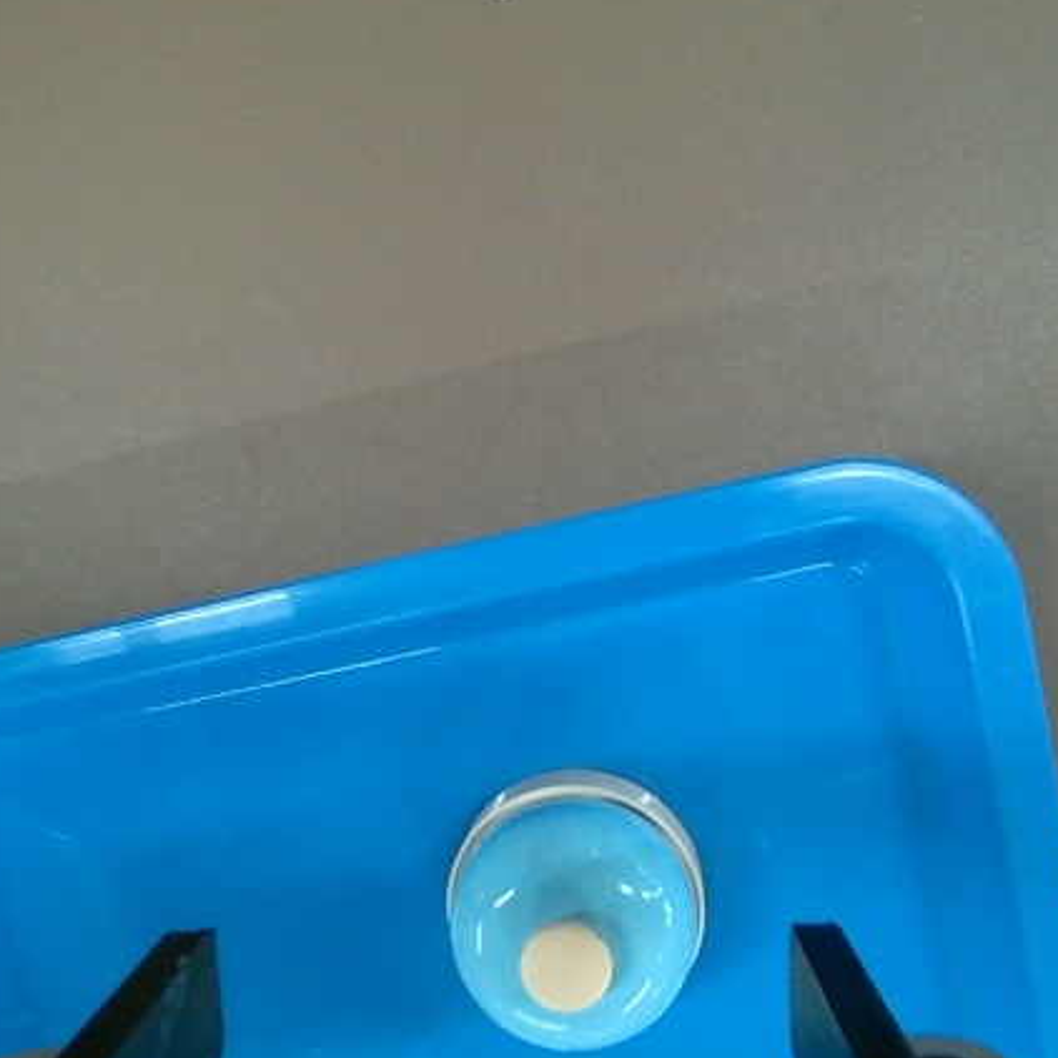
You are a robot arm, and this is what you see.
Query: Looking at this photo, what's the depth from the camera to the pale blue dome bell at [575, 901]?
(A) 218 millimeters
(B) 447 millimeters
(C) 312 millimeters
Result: (A) 218 millimeters
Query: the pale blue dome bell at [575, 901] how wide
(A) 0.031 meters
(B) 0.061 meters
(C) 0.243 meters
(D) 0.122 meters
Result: (B) 0.061 meters
